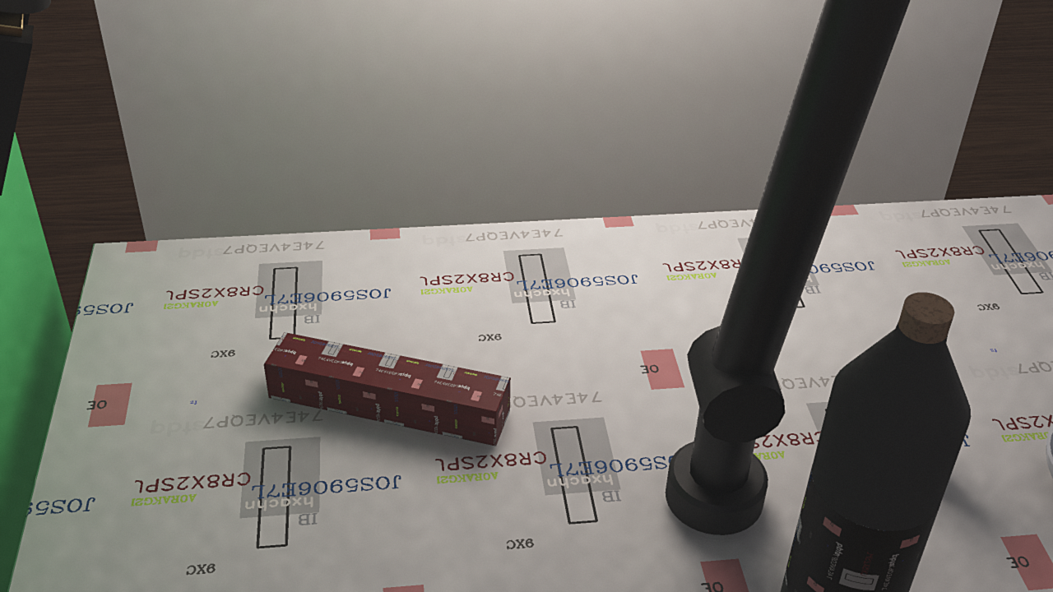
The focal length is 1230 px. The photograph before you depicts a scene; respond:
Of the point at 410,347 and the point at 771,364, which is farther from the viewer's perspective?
the point at 410,347

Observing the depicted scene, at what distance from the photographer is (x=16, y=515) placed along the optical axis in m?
1.138

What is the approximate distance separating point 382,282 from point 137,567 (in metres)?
0.395

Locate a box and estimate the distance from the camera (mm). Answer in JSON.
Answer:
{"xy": [388, 388], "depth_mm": 1066}

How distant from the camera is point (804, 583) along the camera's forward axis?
88.5 cm

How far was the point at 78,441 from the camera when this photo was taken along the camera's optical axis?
1.067 metres

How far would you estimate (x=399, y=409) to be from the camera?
1.077 meters

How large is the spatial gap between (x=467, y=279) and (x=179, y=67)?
0.483m

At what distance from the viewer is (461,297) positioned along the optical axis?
4.037 feet

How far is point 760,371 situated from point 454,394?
28.2 cm

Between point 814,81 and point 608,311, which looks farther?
point 608,311

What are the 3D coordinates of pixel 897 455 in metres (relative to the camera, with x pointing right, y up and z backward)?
(0.232, -0.099, -0.768)

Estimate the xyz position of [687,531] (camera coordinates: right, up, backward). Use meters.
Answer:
(0.132, -0.193, -1.006)

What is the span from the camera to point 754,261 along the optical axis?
0.856 metres

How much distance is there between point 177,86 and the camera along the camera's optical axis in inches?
58.20

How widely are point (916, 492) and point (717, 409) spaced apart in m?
0.171

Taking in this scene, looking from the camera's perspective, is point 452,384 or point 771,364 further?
point 452,384

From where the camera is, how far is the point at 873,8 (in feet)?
2.377
